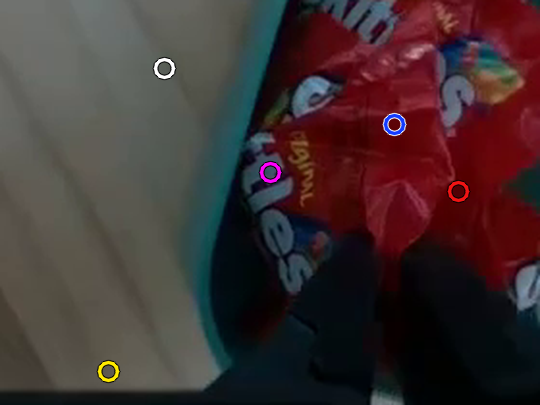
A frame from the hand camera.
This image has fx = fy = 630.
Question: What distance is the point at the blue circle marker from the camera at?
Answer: 11.4 cm

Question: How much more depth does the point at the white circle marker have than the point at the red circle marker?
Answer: 4.9 cm

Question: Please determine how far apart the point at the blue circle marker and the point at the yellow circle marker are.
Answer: 10.2 cm

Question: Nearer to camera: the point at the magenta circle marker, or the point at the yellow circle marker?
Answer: the point at the magenta circle marker

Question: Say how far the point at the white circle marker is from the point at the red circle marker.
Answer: 8.9 cm

